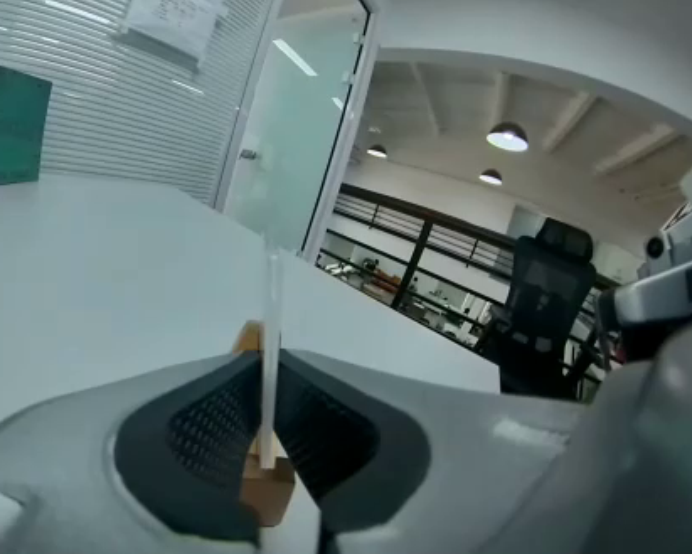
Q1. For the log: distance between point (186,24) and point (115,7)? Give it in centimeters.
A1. 25.9 cm

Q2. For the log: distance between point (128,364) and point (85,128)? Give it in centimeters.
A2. 81.5 cm

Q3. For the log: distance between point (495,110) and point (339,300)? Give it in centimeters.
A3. 554.8 cm

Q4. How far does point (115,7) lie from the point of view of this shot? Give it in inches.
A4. 10.6 in

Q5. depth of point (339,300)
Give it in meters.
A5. 0.418 m

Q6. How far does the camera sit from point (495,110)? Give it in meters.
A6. 4.060 m

